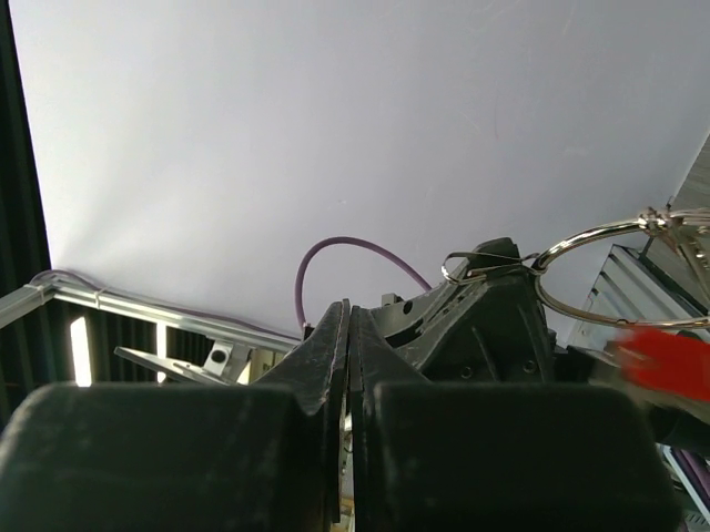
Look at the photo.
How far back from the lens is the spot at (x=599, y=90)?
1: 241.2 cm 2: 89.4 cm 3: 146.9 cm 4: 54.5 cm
4: 54.5 cm

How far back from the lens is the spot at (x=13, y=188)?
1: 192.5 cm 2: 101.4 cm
1: 192.5 cm

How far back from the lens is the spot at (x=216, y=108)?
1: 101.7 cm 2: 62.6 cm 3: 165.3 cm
2: 62.6 cm

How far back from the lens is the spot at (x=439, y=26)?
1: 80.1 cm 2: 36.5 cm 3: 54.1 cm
3: 54.1 cm

